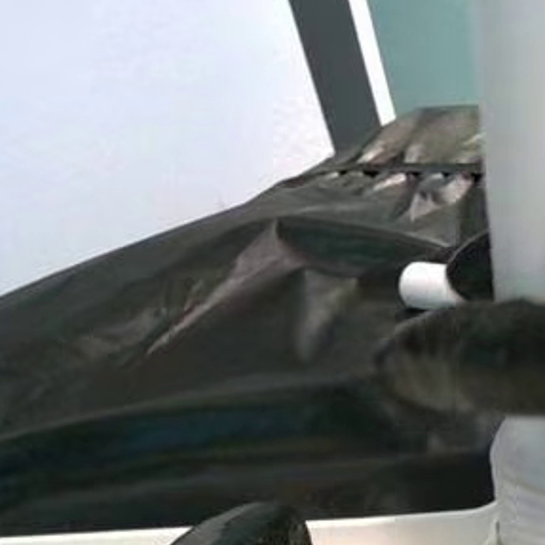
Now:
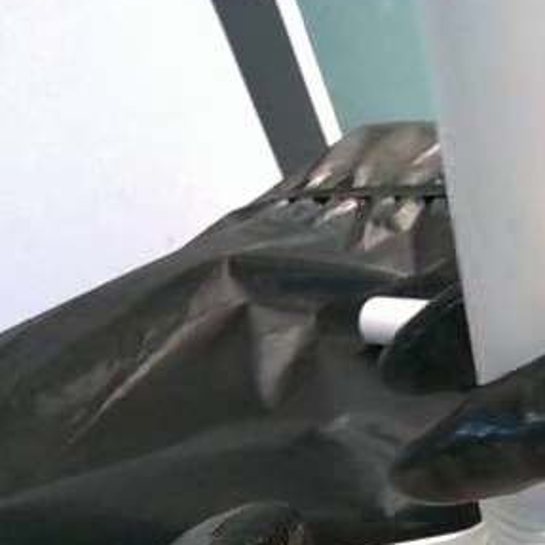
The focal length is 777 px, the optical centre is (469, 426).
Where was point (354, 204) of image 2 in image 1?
[403, 178]
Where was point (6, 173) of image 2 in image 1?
[71, 123]
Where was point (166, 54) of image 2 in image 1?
[232, 21]
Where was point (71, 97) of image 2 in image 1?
[138, 55]
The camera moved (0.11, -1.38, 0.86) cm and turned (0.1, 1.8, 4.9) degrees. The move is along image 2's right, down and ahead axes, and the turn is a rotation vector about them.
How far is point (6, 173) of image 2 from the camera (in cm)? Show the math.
Match in image 1: (71, 123)
Lens distortion: too large to triangulate
Estimated depth: about 49.9 cm
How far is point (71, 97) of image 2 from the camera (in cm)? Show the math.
Match in image 1: (138, 55)
Lens distortion: too large to triangulate
Estimated depth: about 52.7 cm
